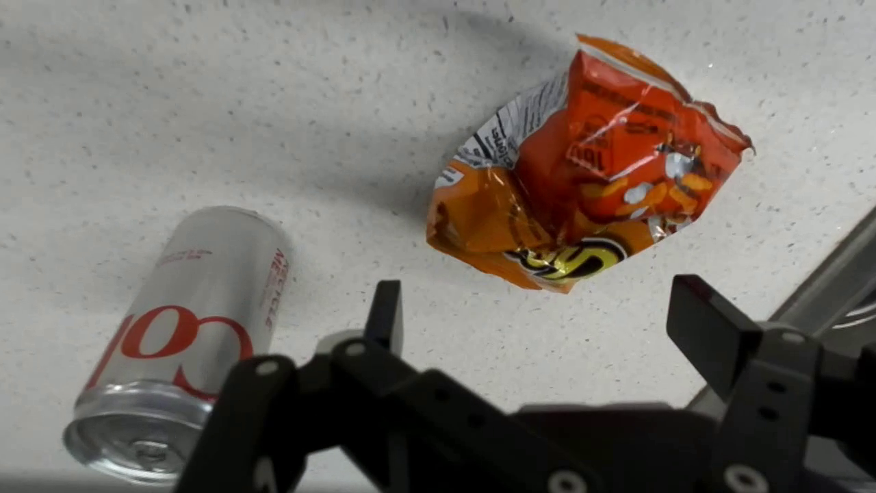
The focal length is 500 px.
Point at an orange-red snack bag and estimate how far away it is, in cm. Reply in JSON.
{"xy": [597, 163], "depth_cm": 15.6}
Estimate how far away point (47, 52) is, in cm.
18.8
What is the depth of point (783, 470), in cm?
7.2
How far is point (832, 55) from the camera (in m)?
0.189
